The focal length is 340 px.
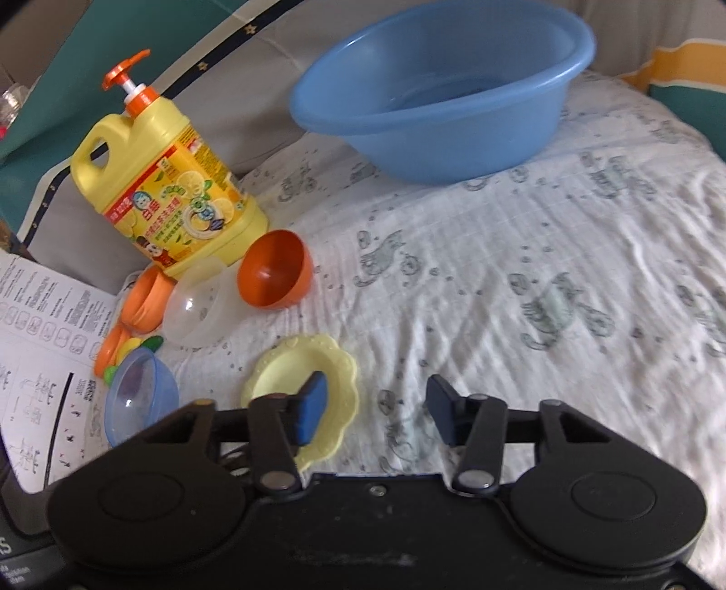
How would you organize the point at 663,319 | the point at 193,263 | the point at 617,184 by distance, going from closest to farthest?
the point at 663,319
the point at 617,184
the point at 193,263

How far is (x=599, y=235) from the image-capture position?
178 millimetres

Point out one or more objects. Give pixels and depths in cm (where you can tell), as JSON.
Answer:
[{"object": "navy star-patterned band", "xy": [218, 59]}, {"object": "white cloth", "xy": [522, 253], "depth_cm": 19.9}]

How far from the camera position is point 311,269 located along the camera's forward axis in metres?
0.25

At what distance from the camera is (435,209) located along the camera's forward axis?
251 millimetres

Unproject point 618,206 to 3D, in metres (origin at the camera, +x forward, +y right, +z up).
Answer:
(0.181, 0.166, 0.064)

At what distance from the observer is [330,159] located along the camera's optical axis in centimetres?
35.1

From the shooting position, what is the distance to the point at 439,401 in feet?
0.37

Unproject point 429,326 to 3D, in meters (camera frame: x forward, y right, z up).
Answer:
(0.203, 0.033, -0.016)

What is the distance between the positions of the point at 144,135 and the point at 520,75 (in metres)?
0.38

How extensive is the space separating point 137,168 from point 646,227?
41.7cm

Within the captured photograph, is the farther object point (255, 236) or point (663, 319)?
point (255, 236)

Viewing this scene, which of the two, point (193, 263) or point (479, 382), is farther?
point (193, 263)

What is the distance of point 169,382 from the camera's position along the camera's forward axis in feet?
0.81

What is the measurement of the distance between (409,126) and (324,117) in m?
0.07

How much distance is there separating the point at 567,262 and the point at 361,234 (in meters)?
0.16

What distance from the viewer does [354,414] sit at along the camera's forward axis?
18.8cm

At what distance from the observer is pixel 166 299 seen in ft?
1.21
